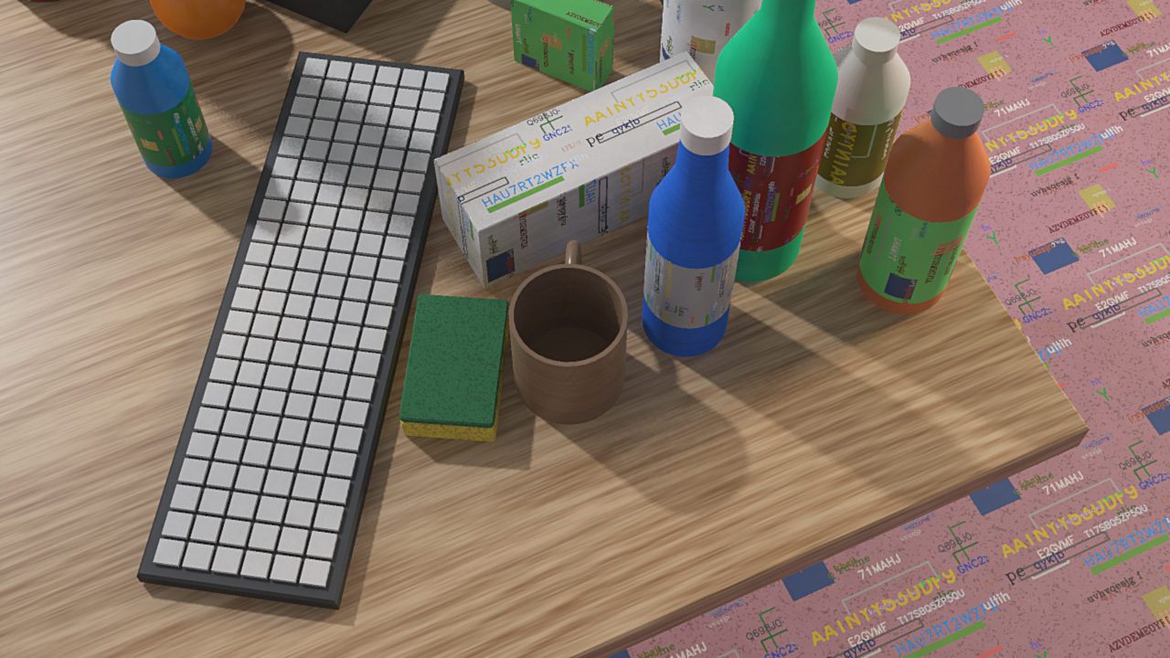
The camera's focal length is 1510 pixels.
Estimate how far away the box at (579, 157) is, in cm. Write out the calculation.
Physical size: about 9.8 cm
Edges: (558, 106), (611, 230)
Size in pixels = sqrt((611 - 558)^2 + (230 - 106)^2) = 135 px
Distance from the camera = focal length * physical size / size in pixels = 1510 * 9.8 / 135 = 109.6 cm
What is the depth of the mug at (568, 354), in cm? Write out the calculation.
Physical size: about 12.1 cm
Edges: (568, 242), (568, 423)
Size in pixels = 423 - 242 = 181 px
Distance from the camera = focal length * physical size / size in pixels = 1510 * 12.1 / 181 = 100.9 cm
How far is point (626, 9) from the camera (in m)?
1.204
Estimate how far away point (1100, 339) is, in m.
1.946
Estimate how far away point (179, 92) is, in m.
1.056
